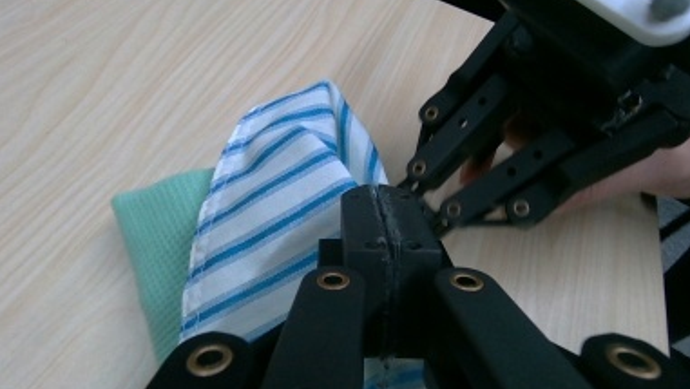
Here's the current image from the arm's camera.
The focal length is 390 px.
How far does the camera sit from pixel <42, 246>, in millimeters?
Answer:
176
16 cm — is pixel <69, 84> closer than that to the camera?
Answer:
No
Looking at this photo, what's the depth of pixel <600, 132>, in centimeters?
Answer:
12.4
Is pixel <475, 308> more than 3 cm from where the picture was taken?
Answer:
Yes
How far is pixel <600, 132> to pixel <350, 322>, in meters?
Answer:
0.109
